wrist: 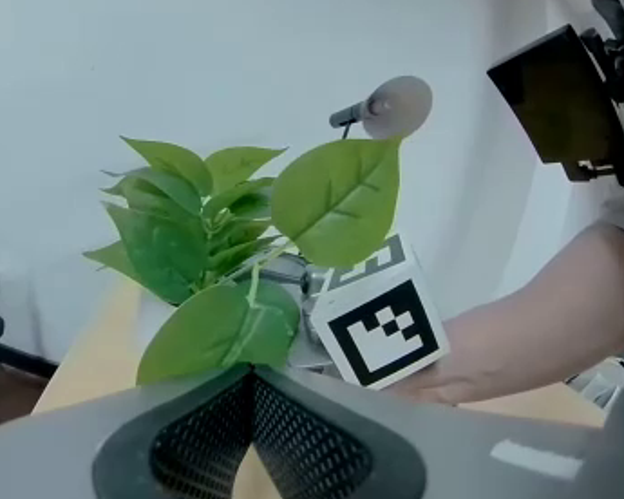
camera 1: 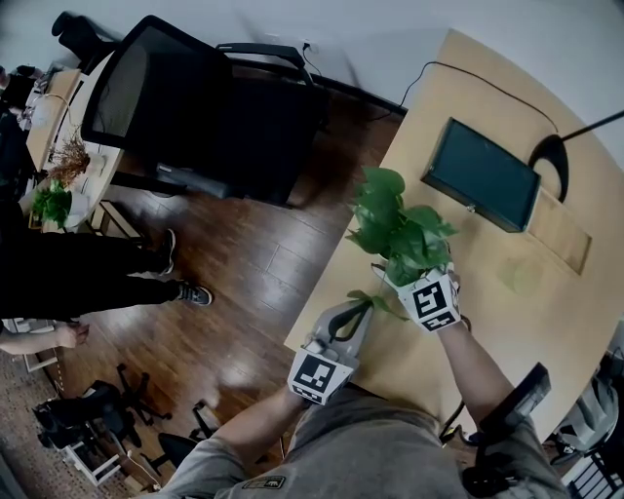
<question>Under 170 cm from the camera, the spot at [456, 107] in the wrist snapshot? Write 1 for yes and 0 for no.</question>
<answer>1</answer>
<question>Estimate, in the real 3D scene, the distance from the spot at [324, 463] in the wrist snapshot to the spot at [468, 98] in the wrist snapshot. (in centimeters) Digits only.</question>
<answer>144.7</answer>
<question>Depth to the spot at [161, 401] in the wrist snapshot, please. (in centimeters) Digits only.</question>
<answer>7.3</answer>
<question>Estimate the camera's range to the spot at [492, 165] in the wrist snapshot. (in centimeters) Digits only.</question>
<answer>122.1</answer>
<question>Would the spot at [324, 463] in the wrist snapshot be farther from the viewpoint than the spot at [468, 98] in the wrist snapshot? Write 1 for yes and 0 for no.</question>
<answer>0</answer>
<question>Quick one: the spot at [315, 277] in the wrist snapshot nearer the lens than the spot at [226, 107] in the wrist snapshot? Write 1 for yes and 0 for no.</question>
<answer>1</answer>
